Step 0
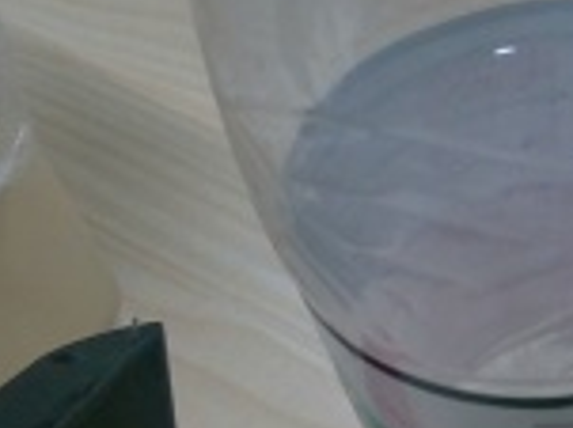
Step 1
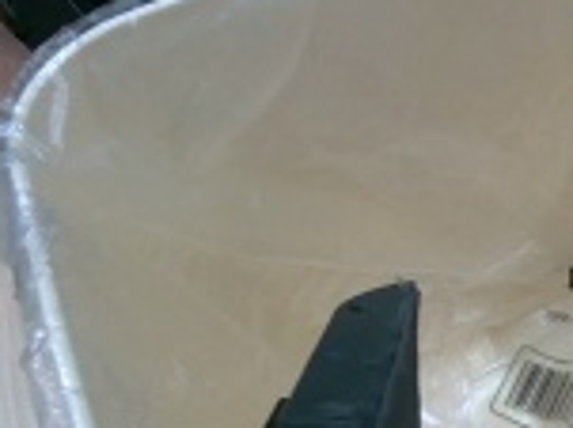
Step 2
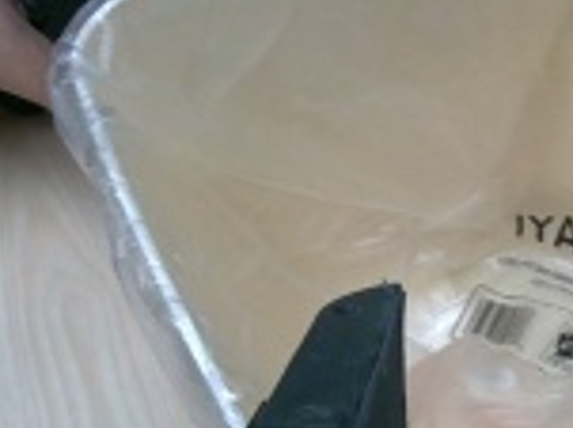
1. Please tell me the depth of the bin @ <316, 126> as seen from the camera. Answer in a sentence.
I'd say 22.7 centimeters.
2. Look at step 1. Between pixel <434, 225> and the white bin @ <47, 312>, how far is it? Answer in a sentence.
That's roughly 11.7 centimeters.
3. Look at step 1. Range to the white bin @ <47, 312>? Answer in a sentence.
The depth is 10.9 centimeters.
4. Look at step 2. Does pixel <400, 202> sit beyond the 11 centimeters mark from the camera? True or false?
true
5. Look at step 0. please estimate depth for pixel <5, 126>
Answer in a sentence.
It's about 18.6 centimeters away.
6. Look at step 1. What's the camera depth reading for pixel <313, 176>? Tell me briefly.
18.0 centimeters.
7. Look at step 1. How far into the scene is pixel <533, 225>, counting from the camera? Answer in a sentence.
Pixel <533, 225> sits about 22.3 centimeters away.
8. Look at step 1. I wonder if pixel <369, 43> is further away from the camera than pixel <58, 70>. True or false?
true
